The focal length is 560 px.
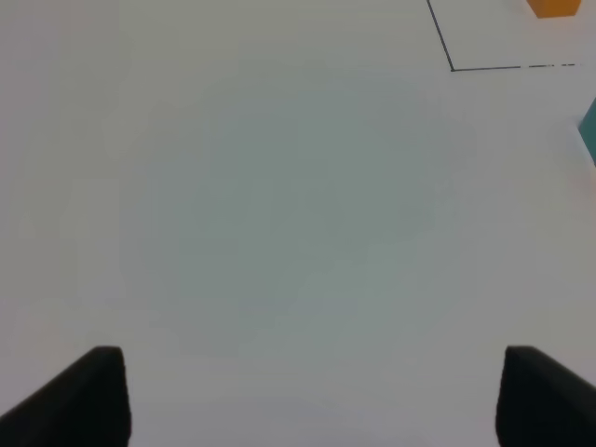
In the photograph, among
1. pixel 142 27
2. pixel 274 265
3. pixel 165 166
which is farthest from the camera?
pixel 142 27

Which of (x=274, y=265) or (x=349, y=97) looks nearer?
(x=274, y=265)

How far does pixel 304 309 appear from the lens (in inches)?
14.62

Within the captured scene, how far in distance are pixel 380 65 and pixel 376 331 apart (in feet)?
0.94

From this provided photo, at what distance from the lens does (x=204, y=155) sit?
466 millimetres

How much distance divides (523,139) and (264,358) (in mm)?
287

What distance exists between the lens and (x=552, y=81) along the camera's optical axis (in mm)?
524

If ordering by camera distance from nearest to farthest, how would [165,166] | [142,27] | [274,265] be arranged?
[274,265], [165,166], [142,27]

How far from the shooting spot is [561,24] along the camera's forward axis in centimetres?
58.4

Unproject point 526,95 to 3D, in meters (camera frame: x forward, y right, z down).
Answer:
(0.512, 0.206, -0.112)

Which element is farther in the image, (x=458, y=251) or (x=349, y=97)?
(x=349, y=97)

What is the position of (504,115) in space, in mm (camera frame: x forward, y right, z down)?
(494, 179, -90)

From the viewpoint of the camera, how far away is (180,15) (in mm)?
602

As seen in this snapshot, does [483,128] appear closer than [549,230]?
No

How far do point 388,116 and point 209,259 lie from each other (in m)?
0.21

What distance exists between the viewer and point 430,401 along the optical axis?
33.1 centimetres

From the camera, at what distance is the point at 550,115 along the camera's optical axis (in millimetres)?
493

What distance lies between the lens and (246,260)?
398 mm

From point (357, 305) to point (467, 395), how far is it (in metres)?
0.09

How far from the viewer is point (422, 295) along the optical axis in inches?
14.86

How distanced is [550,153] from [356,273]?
0.665 feet

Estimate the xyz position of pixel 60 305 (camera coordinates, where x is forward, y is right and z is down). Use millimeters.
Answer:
(375, -155, 56)

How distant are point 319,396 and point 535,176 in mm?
248
